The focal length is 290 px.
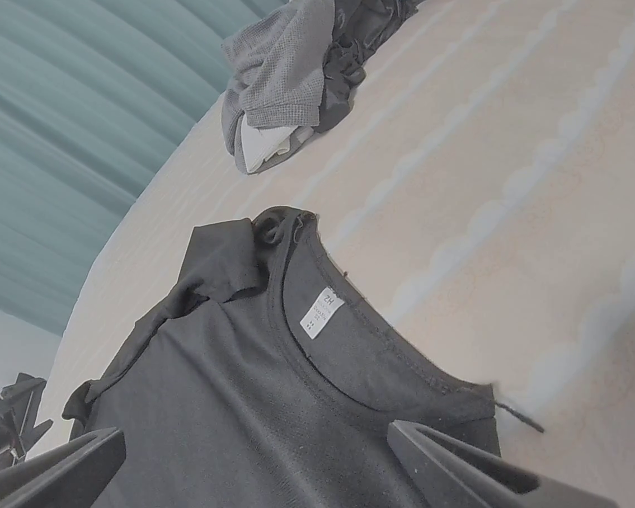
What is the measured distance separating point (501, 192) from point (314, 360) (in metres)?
0.146

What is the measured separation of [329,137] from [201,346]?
246mm

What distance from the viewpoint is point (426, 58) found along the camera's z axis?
0.887ft

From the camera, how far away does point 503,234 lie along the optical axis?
143mm

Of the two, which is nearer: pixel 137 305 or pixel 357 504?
pixel 357 504

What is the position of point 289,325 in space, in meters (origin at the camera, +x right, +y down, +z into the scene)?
(-0.018, 0.049, 0.196)

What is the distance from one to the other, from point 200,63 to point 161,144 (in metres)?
0.468

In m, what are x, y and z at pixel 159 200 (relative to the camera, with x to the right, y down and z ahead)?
(-0.446, -0.165, 0.747)

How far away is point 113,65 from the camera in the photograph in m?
1.045

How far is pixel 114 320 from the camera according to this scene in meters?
0.467

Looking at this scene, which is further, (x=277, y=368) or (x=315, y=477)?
(x=277, y=368)

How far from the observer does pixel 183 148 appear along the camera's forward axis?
97.0 cm

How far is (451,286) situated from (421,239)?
37 mm

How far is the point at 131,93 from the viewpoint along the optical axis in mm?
1160

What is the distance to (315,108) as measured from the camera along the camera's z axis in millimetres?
291

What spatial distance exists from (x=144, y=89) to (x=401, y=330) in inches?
63.03

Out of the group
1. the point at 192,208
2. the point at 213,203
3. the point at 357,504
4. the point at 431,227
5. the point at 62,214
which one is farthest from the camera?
the point at 62,214

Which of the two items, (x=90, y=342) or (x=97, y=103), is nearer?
(x=90, y=342)

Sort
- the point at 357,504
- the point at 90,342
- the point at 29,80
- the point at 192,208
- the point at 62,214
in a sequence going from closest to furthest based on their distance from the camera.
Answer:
the point at 357,504 < the point at 192,208 < the point at 90,342 < the point at 29,80 < the point at 62,214

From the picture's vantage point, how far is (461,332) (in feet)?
0.430

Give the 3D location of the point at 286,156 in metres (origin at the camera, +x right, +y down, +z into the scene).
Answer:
(-0.033, -0.114, 0.336)

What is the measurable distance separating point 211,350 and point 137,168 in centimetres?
157.6

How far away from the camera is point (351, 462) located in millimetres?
118
